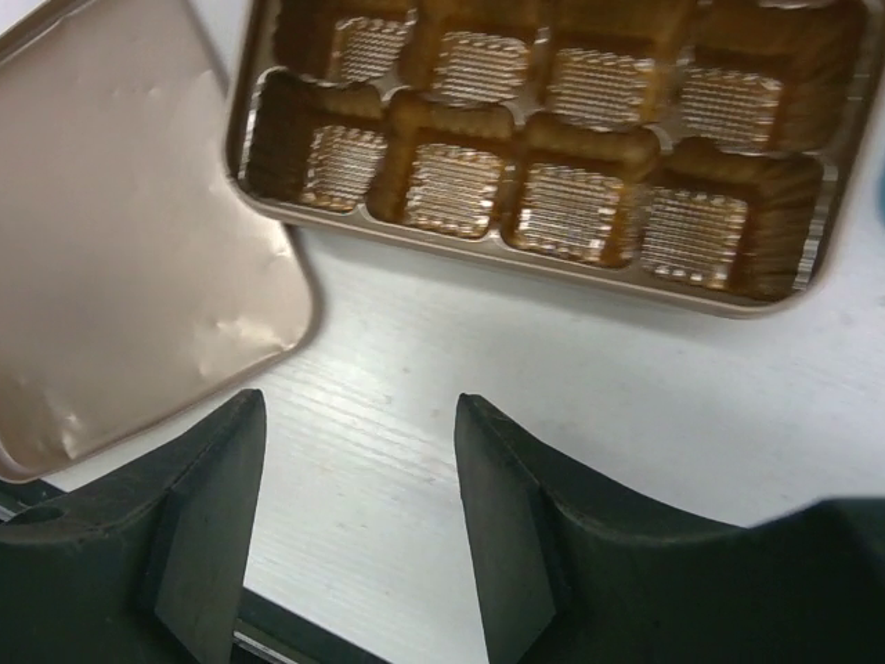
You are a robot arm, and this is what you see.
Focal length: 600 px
What's the left-right separation from the fingertips to the lid at (112, 291)? Answer in centimetres.
Left 11.3 centimeters
Measured only along the gripper's pointing direction, how far away from the fingertips is the lid at (112, 291)? Answer in centimetres.
Around 10.5 centimeters
